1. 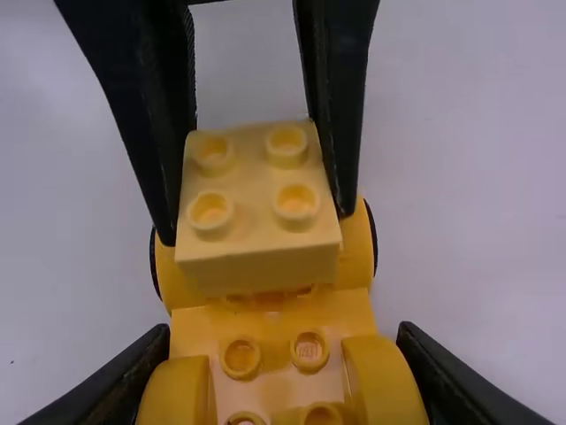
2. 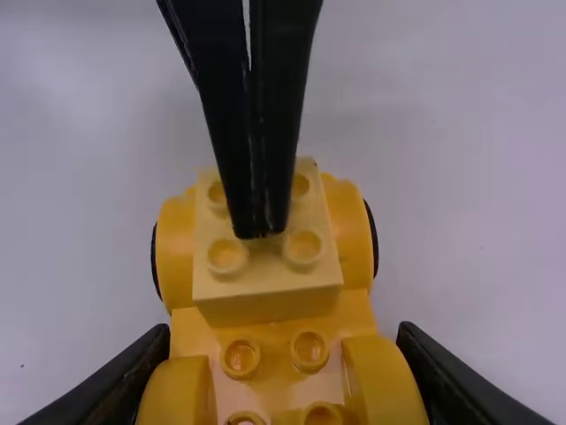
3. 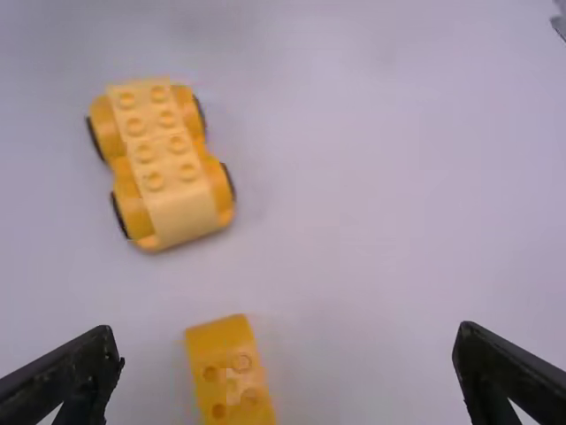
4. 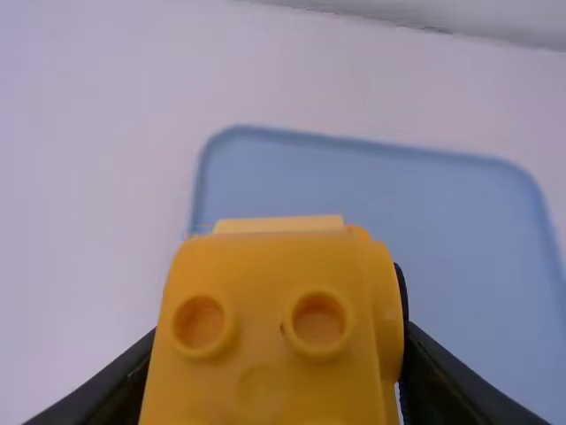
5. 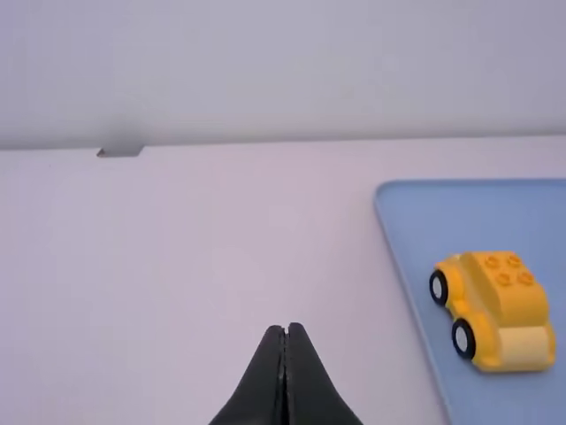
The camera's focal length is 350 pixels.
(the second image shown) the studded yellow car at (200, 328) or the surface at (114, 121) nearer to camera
the studded yellow car at (200, 328)
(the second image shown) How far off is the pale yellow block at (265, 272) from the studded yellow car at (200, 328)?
26 mm
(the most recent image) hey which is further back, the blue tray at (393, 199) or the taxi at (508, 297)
the blue tray
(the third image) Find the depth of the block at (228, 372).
156 mm
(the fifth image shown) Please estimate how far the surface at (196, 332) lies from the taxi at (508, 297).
232 mm
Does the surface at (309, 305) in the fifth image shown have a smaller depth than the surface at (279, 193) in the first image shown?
no
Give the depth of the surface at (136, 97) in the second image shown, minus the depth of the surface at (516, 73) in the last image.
-344 mm
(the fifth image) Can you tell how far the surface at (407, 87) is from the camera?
520 mm
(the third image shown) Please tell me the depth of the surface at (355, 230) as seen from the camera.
223 mm
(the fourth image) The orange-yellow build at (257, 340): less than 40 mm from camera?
no
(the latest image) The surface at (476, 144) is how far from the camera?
526 mm
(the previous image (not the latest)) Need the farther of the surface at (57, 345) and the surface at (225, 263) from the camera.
the surface at (57, 345)
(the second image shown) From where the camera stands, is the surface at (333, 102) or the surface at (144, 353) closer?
the surface at (144, 353)
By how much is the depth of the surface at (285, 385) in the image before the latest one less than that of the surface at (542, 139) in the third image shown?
230 mm
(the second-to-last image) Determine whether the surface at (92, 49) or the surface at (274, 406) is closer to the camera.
the surface at (274, 406)
